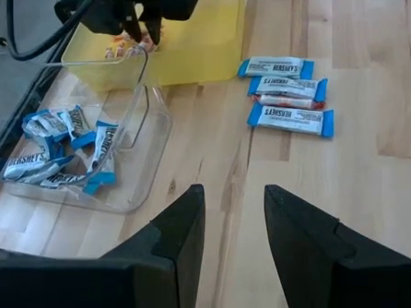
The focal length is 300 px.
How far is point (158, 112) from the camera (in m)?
0.410
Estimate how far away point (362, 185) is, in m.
0.291
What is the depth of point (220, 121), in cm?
37.7
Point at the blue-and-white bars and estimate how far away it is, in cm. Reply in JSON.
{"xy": [289, 116], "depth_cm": 34.2}
